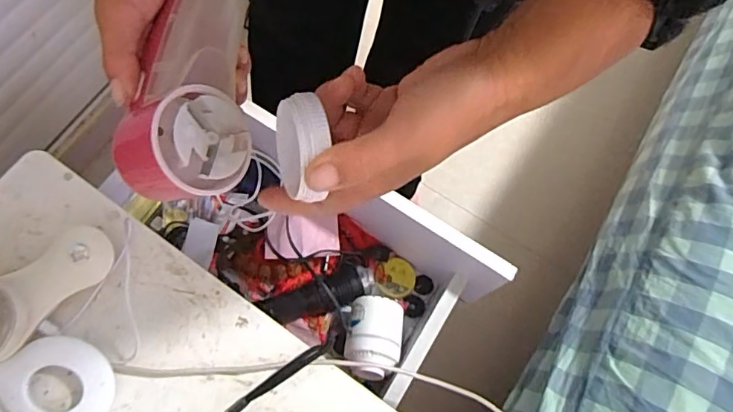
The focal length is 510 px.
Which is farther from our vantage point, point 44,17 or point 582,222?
point 582,222

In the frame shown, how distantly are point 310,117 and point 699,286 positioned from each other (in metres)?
0.458

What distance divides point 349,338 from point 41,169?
355mm

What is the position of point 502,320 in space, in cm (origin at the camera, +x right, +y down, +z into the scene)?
(24.2, 21.0, 98.3)

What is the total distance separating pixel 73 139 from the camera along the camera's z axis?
85.9cm

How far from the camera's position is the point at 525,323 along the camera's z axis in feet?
3.180

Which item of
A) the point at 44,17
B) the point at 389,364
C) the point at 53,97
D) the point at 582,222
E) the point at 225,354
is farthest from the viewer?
the point at 582,222

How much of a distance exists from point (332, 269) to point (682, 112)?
499mm

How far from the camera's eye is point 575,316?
1.916 ft

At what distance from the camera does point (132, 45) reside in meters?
0.270

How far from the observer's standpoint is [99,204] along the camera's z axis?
457mm

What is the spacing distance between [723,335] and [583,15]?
0.390 meters

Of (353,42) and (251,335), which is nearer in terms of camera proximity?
(251,335)

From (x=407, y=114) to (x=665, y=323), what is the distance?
409 millimetres

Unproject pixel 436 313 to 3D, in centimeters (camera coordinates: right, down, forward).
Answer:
(7.1, 11.5, 56.3)

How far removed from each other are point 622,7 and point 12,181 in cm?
50.1

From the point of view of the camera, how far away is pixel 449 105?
24.0 centimetres

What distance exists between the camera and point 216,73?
10.72 inches

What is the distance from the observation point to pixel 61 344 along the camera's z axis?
395 millimetres

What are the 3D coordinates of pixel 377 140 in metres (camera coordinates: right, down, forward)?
(0.003, -0.029, 0.233)

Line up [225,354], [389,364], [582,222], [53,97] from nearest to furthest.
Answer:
[225,354]
[389,364]
[53,97]
[582,222]

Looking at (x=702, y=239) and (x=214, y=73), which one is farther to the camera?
(x=702, y=239)

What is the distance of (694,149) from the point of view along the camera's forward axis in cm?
65.3
